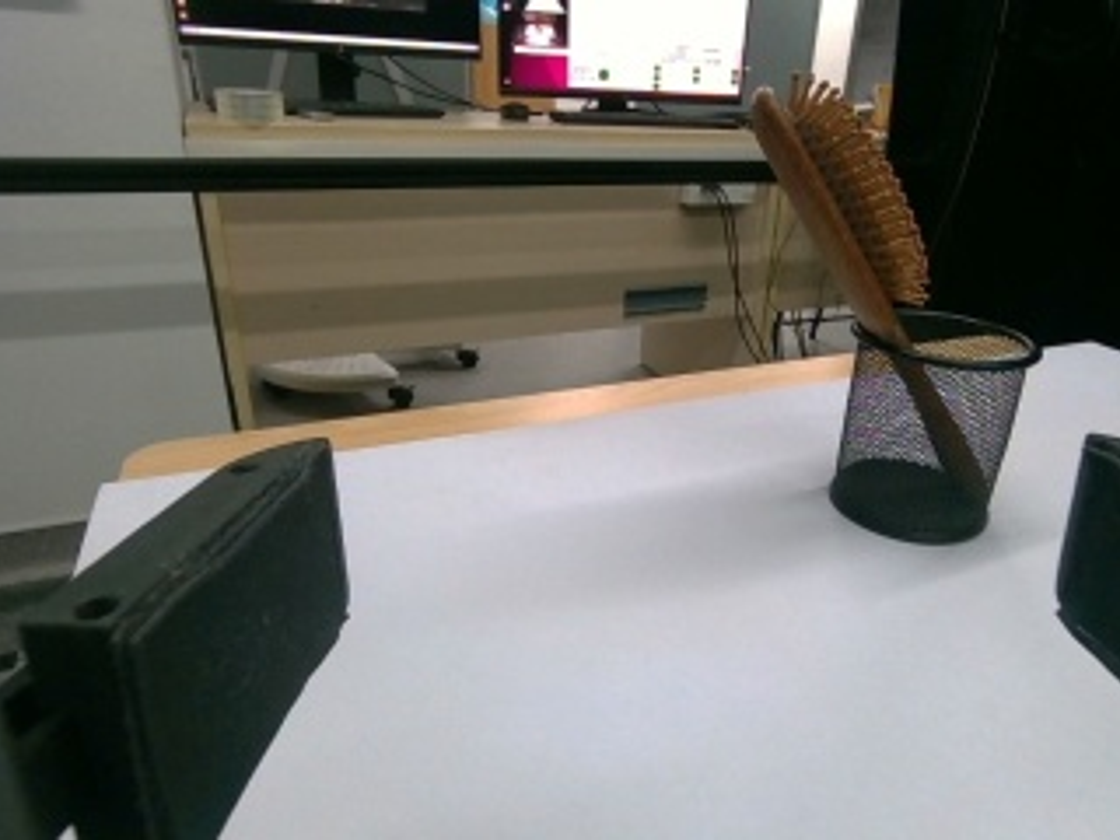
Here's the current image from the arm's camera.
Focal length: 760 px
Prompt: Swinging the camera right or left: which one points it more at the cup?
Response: right

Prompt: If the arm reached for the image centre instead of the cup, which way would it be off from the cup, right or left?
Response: left

